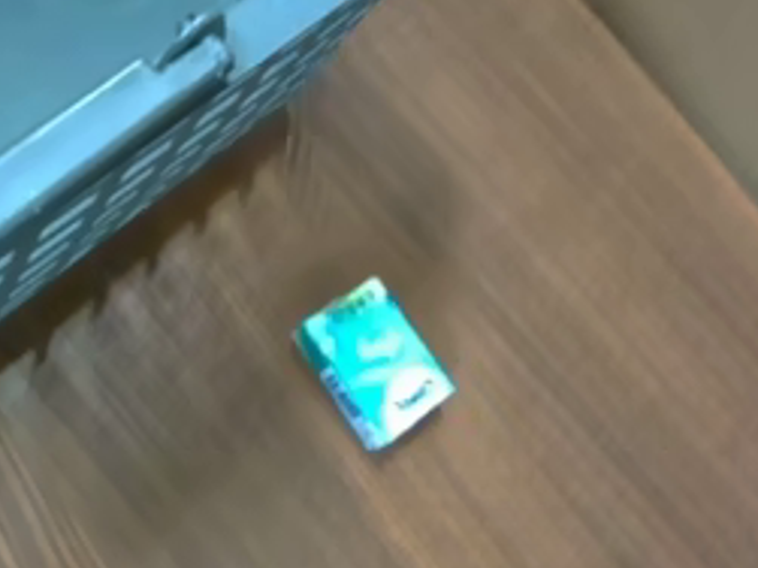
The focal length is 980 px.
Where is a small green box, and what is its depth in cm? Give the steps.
Position in the image: (372, 367)
Edges: (330, 304), (416, 424)
Span in pixels = √((416 - 330)² + (424 - 304)²) = 148 px
Physical span ≈ 7.4 cm
Distance from the camera = focal length · physical span / span in pixels = 980 · 7.4 / 148 = 49.0 cm
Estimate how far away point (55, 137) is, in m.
0.202
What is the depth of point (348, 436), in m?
0.503
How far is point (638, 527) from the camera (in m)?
0.537
